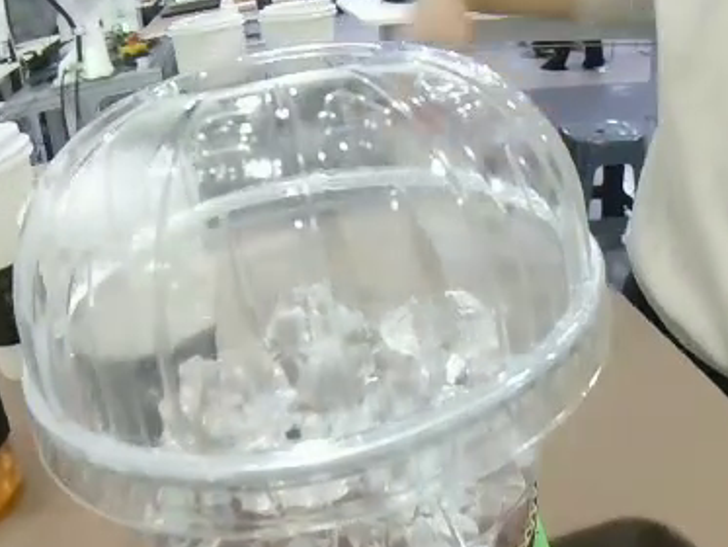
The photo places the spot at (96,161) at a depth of 95 millimeters.
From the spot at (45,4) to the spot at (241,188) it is 2965 millimeters.
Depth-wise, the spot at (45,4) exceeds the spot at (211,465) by 2455 millimeters.
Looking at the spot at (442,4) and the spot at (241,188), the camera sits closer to the spot at (241,188).
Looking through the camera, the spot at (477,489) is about 90 millimeters away.
